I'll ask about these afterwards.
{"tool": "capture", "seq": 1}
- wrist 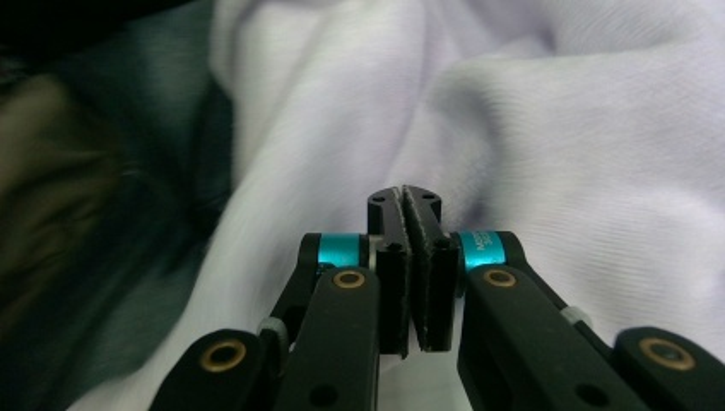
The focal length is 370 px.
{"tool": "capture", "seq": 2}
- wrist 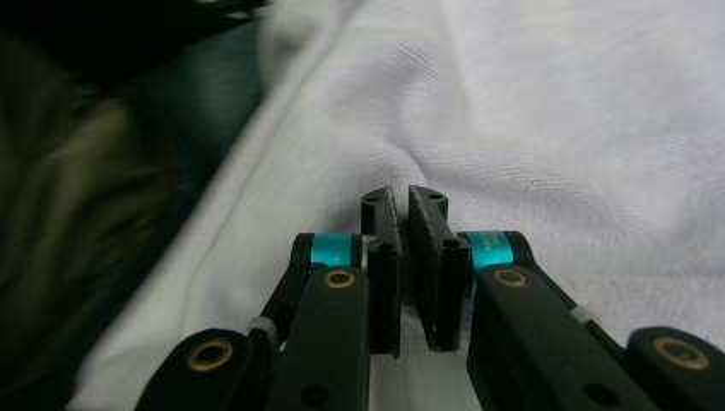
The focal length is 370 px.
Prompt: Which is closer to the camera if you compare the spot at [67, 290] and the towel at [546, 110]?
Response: the towel at [546, 110]

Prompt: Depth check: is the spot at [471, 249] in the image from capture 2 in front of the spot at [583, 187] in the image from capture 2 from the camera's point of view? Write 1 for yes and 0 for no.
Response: 1

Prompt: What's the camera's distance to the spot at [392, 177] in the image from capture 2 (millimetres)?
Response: ~143 mm

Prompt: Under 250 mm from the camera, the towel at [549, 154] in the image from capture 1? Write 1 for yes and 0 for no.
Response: 1

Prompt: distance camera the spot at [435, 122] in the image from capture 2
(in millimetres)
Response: ~160 mm

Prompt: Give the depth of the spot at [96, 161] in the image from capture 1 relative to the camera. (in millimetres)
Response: ~252 mm

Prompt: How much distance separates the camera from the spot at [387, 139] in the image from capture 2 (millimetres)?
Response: ~158 mm

